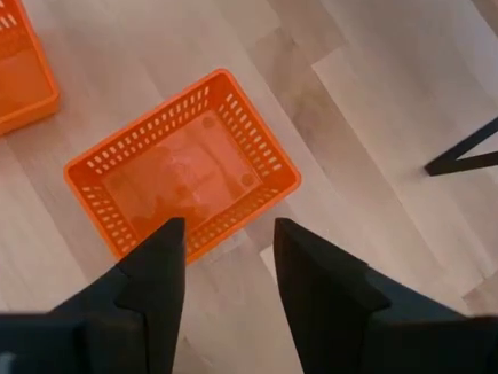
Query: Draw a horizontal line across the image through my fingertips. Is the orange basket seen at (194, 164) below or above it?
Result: above
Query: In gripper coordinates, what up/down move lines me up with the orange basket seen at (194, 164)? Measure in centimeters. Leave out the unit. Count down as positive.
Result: 6.1
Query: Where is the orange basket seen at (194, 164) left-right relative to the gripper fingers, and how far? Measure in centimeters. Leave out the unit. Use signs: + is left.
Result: 1.6
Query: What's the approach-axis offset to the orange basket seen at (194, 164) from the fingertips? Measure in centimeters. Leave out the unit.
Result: 22.9
